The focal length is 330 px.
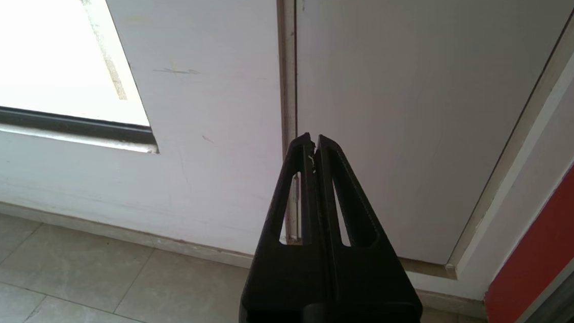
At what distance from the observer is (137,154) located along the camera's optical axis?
1062mm

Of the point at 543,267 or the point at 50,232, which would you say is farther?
the point at 50,232

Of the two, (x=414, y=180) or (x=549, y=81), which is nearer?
(x=549, y=81)

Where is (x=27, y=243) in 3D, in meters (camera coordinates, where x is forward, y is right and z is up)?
(1.442, -1.144, -0.361)

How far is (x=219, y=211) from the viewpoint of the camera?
3.747ft

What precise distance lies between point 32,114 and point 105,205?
414mm

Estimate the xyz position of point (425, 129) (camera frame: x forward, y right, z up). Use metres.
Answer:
(0.785, 0.328, 0.077)

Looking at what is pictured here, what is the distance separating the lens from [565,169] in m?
0.72

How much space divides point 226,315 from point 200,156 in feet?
1.95

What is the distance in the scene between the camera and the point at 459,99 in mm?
721

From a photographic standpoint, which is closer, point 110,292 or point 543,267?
point 543,267

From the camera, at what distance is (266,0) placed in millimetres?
658

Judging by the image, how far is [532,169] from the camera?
29.36 inches

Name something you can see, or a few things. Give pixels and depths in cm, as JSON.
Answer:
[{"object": "floor tiles", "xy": [85, 278], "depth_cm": 129.9}]

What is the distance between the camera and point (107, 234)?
143.9 centimetres

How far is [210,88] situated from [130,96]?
0.34 metres

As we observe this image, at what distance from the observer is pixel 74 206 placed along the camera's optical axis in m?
1.38

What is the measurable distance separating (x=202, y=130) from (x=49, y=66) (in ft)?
1.83
